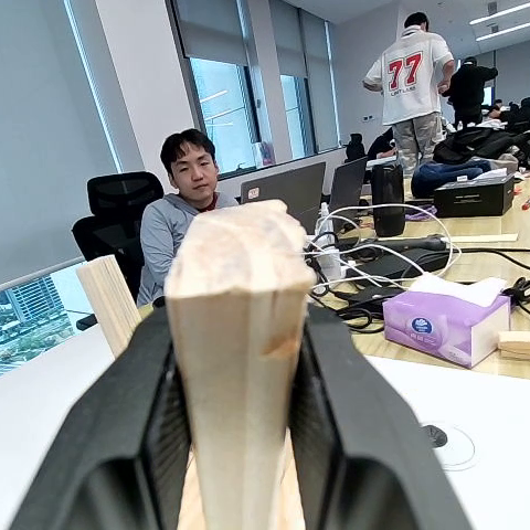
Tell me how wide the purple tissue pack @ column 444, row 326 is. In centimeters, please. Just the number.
8

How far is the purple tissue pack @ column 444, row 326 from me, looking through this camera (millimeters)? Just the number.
425

